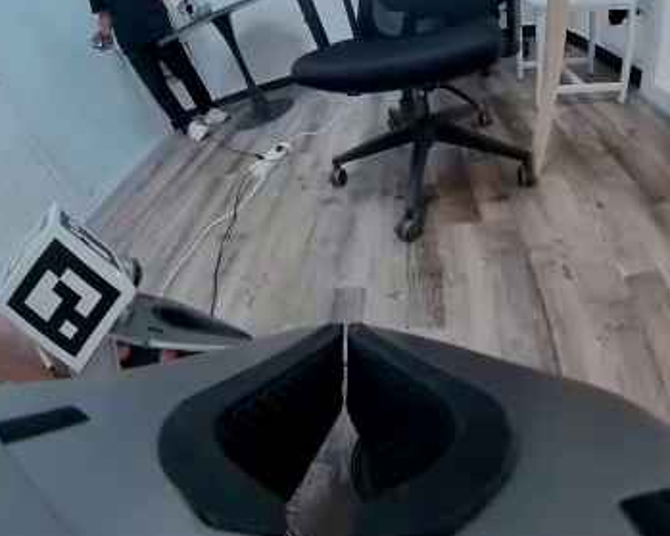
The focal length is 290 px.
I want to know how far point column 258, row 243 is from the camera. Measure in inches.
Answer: 37.9 inches.
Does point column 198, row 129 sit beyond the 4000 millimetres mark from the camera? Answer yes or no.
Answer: No.
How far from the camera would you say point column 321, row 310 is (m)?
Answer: 0.737 metres.
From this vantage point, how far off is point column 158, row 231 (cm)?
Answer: 121.0 centimetres.
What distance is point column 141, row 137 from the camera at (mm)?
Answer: 1944 millimetres.
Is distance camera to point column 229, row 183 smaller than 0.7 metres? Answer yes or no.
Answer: No.
